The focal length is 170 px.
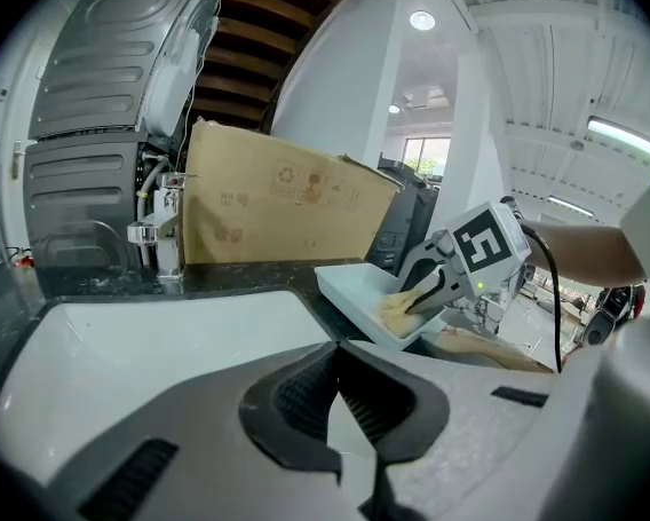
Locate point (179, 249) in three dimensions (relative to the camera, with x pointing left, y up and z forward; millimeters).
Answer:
(253, 19, 252)

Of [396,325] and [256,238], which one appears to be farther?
[256,238]

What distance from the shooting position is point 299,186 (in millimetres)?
351

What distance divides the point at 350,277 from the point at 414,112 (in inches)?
176.94

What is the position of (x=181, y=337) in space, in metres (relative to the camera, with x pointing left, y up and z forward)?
(0.188, -0.101, 0.181)

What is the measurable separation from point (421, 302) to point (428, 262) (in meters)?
0.063

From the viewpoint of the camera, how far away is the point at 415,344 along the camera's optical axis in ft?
0.718

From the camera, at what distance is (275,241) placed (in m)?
0.396

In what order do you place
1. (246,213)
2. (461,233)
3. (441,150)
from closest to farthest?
(461,233) < (246,213) < (441,150)

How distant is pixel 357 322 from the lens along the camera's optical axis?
237mm

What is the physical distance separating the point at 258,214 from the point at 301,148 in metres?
0.163

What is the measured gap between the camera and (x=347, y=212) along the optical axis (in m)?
0.449

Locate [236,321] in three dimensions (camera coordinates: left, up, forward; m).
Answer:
(0.130, -0.089, 0.233)

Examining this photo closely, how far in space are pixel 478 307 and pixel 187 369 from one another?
3.000ft

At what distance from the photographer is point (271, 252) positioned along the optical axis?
0.408 m

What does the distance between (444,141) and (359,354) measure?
14.635ft

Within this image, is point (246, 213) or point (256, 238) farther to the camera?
point (256, 238)

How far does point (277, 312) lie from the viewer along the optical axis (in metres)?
0.271

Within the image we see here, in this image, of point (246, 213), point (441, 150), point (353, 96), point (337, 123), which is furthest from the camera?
point (441, 150)

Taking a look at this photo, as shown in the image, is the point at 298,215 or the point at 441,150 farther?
the point at 441,150

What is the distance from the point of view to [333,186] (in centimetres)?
38.6

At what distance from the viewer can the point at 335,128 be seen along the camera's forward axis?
0.813m

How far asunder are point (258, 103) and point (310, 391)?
7.723ft
